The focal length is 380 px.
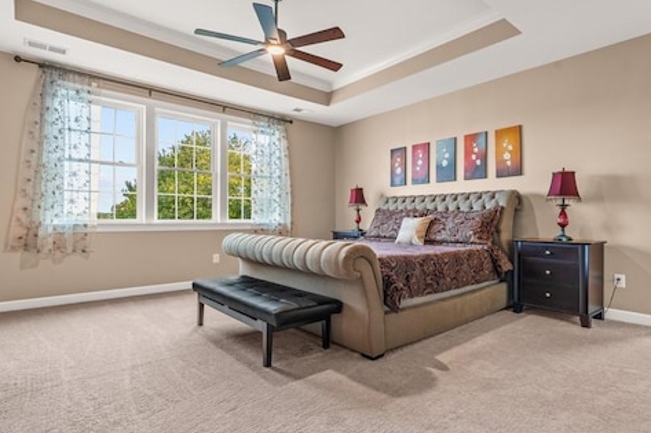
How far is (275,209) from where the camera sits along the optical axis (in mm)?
5877

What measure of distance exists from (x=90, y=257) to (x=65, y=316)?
2.74 ft

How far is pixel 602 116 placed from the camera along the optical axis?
3.52m

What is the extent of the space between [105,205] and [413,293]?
3812 mm

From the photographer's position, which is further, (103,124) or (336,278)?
(103,124)

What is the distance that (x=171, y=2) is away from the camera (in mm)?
3548

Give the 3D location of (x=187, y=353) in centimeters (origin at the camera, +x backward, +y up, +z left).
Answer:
(-274, -97, 96)

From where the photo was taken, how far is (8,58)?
4043mm

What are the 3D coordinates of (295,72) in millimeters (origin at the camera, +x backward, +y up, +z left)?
(-5078, 1893, 377)

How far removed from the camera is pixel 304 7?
11.6 feet

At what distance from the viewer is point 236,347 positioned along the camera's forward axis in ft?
9.37

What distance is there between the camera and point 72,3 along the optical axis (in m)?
3.55

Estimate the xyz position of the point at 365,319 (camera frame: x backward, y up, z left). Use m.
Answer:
(-2.55, -0.70, -0.28)

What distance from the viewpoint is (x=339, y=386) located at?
217 centimetres

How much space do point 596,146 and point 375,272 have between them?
2.73 m

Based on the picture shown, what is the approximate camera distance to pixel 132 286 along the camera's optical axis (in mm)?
4697

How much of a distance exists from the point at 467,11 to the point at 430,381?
10.6 ft

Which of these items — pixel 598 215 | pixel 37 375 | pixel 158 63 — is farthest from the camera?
pixel 158 63

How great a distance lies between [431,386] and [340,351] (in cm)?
77

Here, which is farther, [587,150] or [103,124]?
[103,124]

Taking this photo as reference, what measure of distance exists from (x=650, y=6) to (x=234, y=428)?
4.06 metres

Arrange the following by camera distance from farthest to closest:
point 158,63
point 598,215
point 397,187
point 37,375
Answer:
point 397,187
point 158,63
point 598,215
point 37,375

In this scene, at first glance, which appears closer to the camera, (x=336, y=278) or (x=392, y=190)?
(x=336, y=278)
